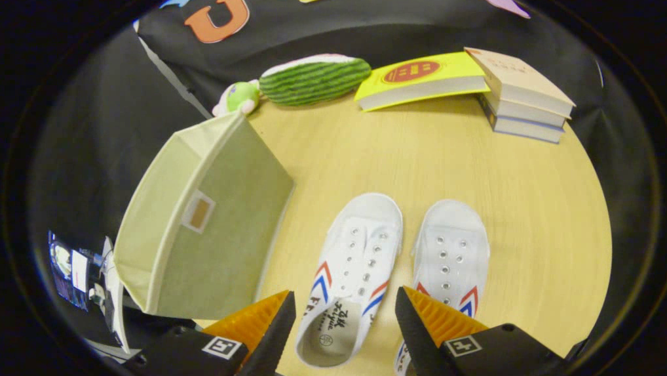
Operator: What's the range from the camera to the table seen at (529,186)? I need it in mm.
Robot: Approximately 223 millimetres.
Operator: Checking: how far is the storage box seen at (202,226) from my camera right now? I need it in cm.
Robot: The camera is 19.2 centimetres from the storage box seen at (202,226).
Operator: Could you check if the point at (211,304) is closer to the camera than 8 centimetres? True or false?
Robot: False.
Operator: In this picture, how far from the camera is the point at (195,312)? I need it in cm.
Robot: Looks like 16.2 centimetres.
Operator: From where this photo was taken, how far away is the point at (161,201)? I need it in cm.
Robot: About 29.2 centimetres from the camera.
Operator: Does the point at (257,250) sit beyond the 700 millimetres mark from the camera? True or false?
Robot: False.
